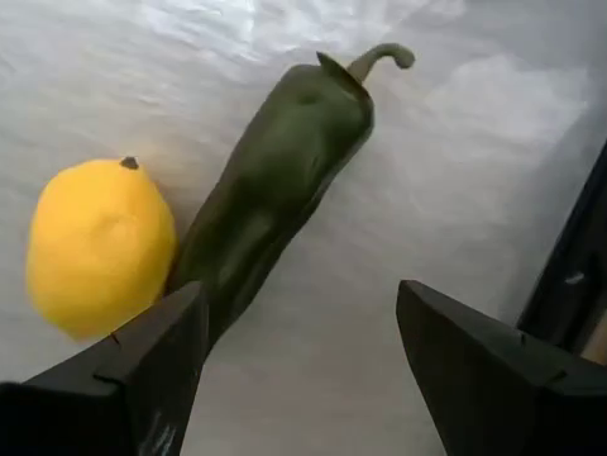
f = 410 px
For the tool tip to get to the yellow lemon located at (100, 247), move it 64 millimeters to the left, 5 millimeters up and 25 millimeters forward.
Measured from the camera, the long dark green pepper located at (273, 190) is 135 millimeters away.
To be in line with the long dark green pepper located at (273, 190), the fingertips should slide 9 millimeters to the left.
